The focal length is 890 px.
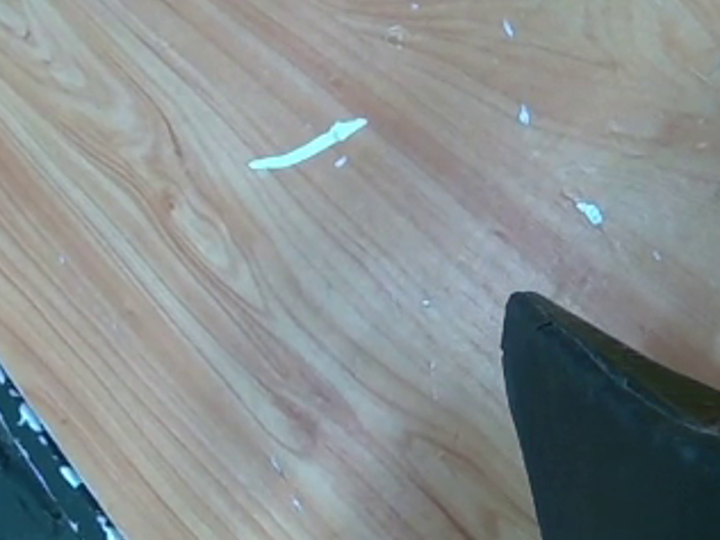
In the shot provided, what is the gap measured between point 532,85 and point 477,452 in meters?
0.080

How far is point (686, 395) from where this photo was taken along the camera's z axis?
102 mm

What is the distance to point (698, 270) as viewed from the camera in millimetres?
179

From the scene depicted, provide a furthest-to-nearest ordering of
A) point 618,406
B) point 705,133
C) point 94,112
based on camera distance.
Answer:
point 94,112 > point 705,133 > point 618,406

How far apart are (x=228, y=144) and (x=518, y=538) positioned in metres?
0.119

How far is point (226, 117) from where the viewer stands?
0.234 metres

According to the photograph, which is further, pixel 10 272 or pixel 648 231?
pixel 10 272

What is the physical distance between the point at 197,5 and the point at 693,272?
0.149 m

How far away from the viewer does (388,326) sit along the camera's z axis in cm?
20.6

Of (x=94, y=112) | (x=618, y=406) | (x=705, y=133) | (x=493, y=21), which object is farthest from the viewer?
(x=94, y=112)

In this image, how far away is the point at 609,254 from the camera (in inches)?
7.34

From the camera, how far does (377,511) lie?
7.95 inches

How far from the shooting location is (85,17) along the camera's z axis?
0.264 meters

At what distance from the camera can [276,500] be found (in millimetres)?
213

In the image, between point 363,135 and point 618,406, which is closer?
point 618,406

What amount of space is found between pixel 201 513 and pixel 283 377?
0.134 ft

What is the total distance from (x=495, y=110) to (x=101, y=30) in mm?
129

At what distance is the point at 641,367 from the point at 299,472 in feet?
0.382

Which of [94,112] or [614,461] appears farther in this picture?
[94,112]

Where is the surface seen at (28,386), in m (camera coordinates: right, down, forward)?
(-0.097, 0.034, 0.254)

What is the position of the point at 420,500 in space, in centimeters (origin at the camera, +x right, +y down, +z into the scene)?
(1.3, 4.9, 19.8)

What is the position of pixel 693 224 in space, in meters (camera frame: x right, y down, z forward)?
(0.065, -0.009, 0.180)

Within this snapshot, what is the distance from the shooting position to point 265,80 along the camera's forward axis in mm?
230
